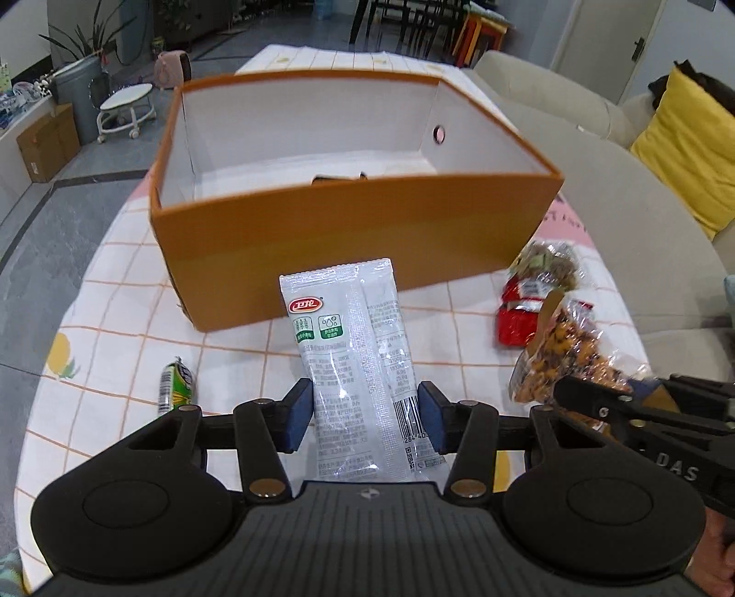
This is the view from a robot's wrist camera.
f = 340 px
Need the farther of the surface at (345, 462) and the surface at (115, 358) from the camera.

The surface at (115, 358)

Work out which of the surface at (447, 246) and the surface at (122, 165) is closer to the camera.

The surface at (447, 246)

For this image, determine the depth of the surface at (225, 318). Measure in cm.

23.0 centimetres

For this image, is the surface at (269, 162) less than 20 centimetres away from the camera?

No

How far does the surface at (225, 318) sit from the surface at (269, 162) (cm)?

21.9 centimetres

Work out how far the surface at (345, 462) is from the surface at (447, 246). Measure in cm.

17.8 centimetres

